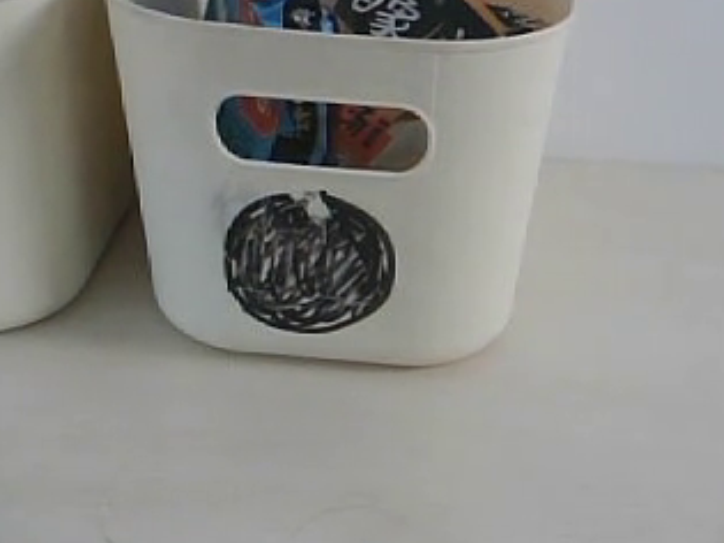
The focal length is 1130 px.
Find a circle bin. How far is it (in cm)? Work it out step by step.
Pixel: (440, 226)
Edges: (132, 128), (545, 128)
Size in the image = 545 - 132 = 413 px
Actual size ≈ 15.6 cm
Depth = focal length · actual size / size in the image = 1130 · 15.6 / 413 = 42.7 cm
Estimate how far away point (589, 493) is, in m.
0.418
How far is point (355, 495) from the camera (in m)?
0.410
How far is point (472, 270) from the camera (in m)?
0.449
